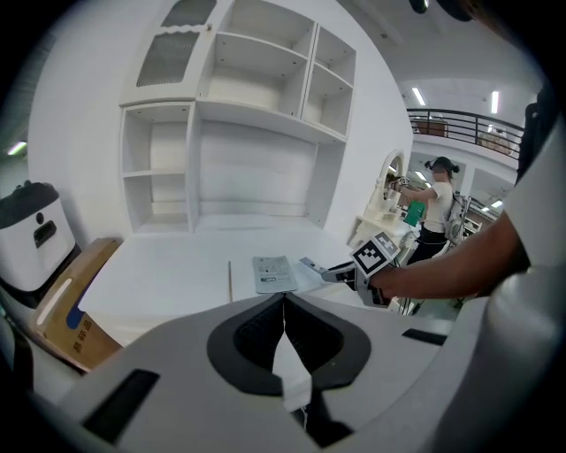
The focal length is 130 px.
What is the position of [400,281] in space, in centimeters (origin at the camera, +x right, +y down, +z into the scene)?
(23.5, 10.8, 20.5)

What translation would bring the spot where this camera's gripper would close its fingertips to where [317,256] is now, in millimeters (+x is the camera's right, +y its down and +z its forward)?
(133, 59, 403)

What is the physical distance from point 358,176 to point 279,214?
32.05 inches

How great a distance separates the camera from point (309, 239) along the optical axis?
636 millimetres

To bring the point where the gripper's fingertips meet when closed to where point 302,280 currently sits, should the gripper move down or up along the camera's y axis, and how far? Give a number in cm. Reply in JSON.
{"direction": "down", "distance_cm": 10.2}

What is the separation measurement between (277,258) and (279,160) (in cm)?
58.2

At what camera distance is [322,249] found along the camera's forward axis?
0.56 metres

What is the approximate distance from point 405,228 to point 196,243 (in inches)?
75.04

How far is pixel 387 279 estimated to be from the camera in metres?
0.22

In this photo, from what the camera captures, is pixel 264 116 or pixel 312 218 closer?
pixel 264 116

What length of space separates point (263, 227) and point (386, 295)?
1.850 feet

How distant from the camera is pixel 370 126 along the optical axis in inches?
34.50

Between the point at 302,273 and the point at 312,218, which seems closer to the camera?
the point at 302,273

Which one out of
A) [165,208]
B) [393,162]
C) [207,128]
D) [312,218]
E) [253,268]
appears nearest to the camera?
[253,268]

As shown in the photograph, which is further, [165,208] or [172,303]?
[165,208]

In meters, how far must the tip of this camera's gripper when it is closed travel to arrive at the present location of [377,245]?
0.21

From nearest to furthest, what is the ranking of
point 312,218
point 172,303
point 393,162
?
1. point 172,303
2. point 312,218
3. point 393,162

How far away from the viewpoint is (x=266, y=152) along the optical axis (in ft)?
2.28

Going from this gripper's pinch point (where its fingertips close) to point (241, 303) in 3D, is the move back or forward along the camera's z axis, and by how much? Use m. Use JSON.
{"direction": "back", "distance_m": 0.024}

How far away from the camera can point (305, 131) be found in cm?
57.2

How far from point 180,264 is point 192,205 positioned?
0.27 m

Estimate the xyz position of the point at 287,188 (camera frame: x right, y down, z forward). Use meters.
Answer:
(0.036, -0.258, 0.842)

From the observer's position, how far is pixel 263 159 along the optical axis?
0.71m

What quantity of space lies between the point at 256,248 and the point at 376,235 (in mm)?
390

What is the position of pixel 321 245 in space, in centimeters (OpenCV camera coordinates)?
(18.1, 8.2, 60.2)

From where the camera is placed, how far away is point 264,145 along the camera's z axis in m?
0.68

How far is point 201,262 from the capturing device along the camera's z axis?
0.37 meters
